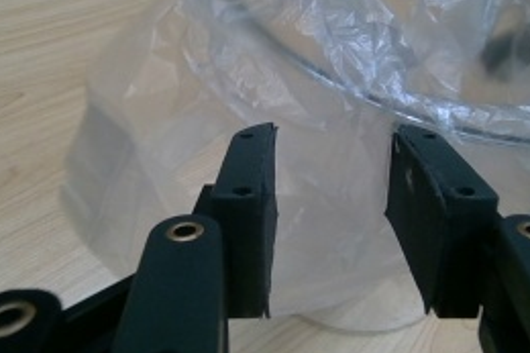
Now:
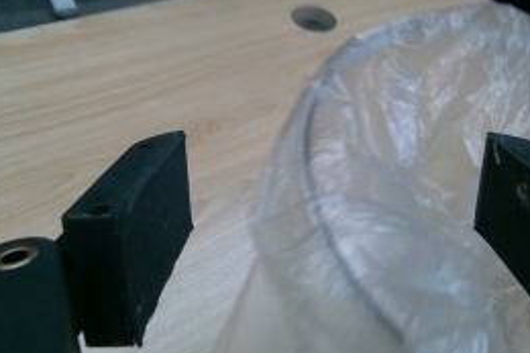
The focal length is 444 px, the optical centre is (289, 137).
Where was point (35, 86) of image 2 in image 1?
out of view
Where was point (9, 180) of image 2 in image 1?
out of view
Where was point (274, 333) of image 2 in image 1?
hidden
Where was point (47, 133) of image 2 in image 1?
out of view
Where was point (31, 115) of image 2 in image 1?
out of view
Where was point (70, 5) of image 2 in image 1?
out of view
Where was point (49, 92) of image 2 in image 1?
out of view
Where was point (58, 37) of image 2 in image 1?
out of view
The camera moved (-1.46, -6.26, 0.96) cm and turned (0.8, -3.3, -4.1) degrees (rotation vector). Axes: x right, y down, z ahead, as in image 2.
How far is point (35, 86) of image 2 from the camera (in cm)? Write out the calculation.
Match in image 1: out of view, so can't triangulate
Estimated depth ≈ 34.6 cm
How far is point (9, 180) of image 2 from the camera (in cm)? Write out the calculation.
Match in image 1: out of view, so can't triangulate
Estimated depth ≈ 28.7 cm
